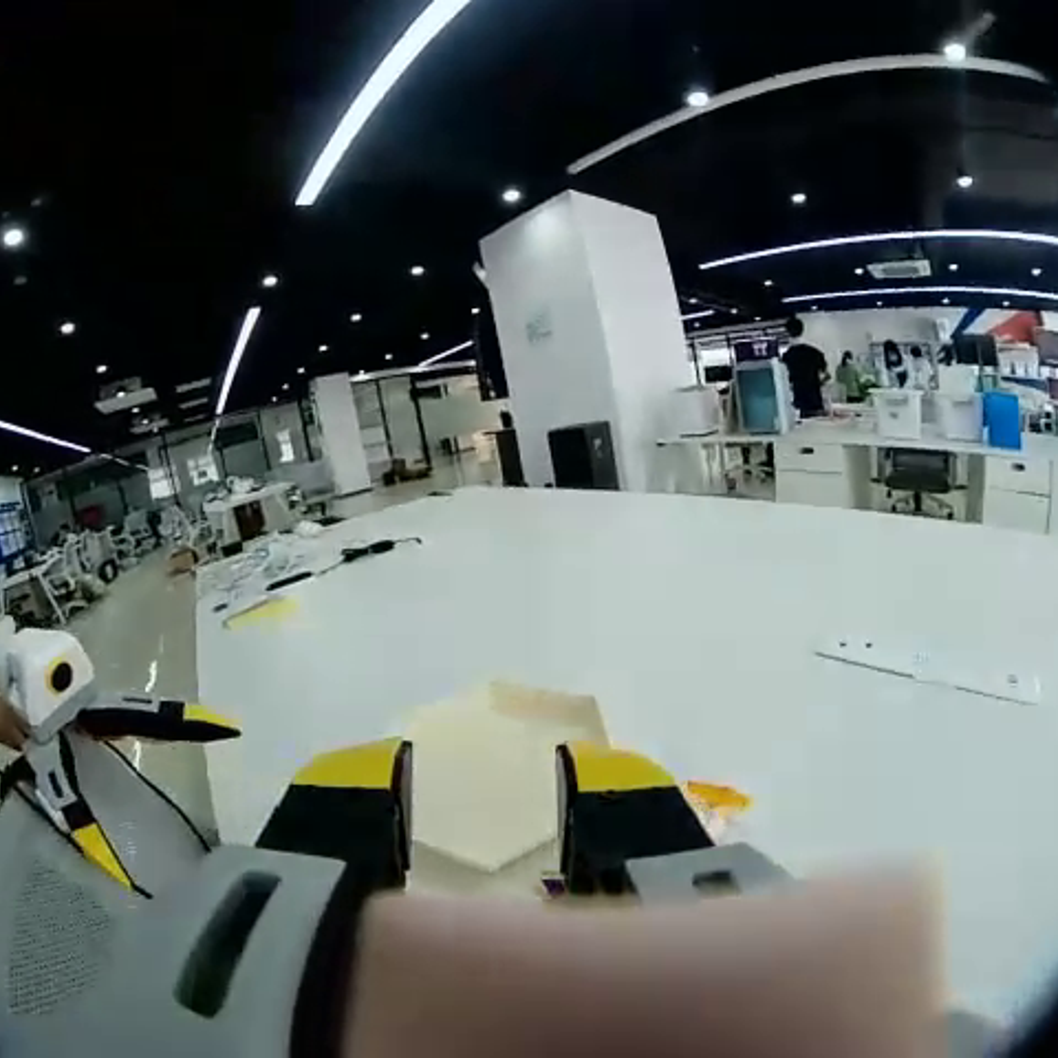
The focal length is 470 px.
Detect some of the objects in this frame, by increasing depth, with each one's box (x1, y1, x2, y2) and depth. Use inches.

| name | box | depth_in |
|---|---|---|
| beige hexagonal box | [399, 681, 608, 893] | 13.3 |
| yellow sticky note | [225, 595, 298, 630] | 34.3 |
| white drawer cabinet | [774, 439, 846, 474] | 75.9 |
| white drawer cabinet | [776, 465, 853, 509] | 76.3 |
| black computer case | [549, 421, 619, 489] | 110.9 |

